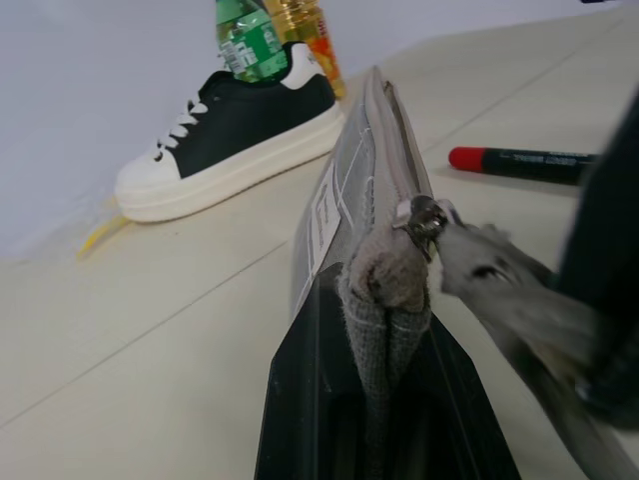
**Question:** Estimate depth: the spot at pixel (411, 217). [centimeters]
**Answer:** 6.7 centimeters

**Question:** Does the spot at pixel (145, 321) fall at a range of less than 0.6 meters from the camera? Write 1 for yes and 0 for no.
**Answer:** 1

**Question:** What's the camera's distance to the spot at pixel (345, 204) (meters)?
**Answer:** 0.124 meters

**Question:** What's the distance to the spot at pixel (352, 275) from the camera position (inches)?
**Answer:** 2.4 inches

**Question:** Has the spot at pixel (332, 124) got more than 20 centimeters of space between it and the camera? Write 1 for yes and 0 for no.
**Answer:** 1

